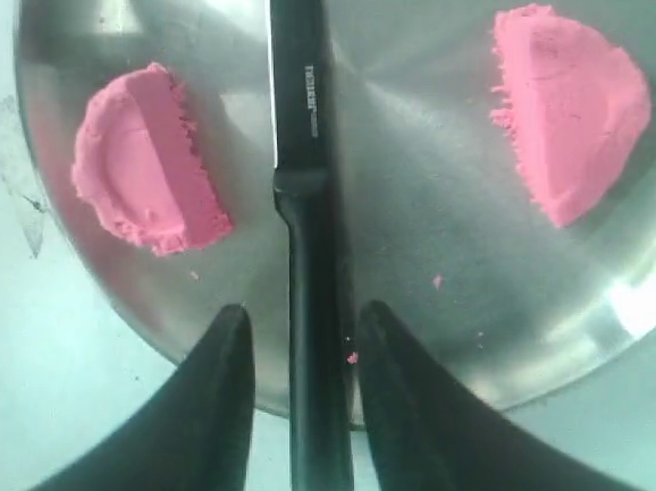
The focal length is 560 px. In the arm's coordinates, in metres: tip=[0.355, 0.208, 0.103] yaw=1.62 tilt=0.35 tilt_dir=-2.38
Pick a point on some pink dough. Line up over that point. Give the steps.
Pink dough: at (577, 113)
Where the gripper would land: (350, 299)
Offset right in the image ≈ 0.068 m
Offset up in the image ≈ 0.066 m
Image right, in the arm's axes = (cos(yaw), sin(yaw)) = (cos(1.62), sin(1.62)) = (-0.049, 0.999)
Image up, in the arm's axes = (-sin(yaw), cos(yaw)) = (-0.999, -0.049)
Move = offset right · image right + offset up · image up = 0.068 · (-0.049, 0.999) + 0.066 · (-0.999, -0.049) = (-0.069, 0.065) m
New position = tip + move = (0.355, 0.208) + (-0.069, 0.065) = (0.286, 0.273) m
Length of the move = √((-0.069)² + 0.065²) = 0.095 m
Lined up to begin with (within 0.02 m)? 0.095 ≥ 0.02, so no
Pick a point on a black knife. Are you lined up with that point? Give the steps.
Black knife: at (294, 11)
Where the gripper would land: (350, 299)
Offset right in the image ≈ -0.022 m
Offset up in the image ≈ 0.104 m
Image right, in the arm's axes = (cos(yaw), sin(yaw)) = (cos(1.62), sin(1.62)) = (-0.049, 0.999)
Image up, in the arm's axes = (-sin(yaw), cos(yaw)) = (-0.999, -0.049)
Move = offset right · image right + offset up · image up = -0.022 · (-0.049, 0.999) + 0.104 · (-0.999, -0.049) = (-0.103, -0.027) m
New position = tip + move = (0.355, 0.208) + (-0.103, -0.027) = (0.252, 0.181) m
Length of the move = √((-0.103)² + (-0.027)²) = 0.106 m
Lined up (within 0.02 m)? 0.106 ≥ 0.02, so no
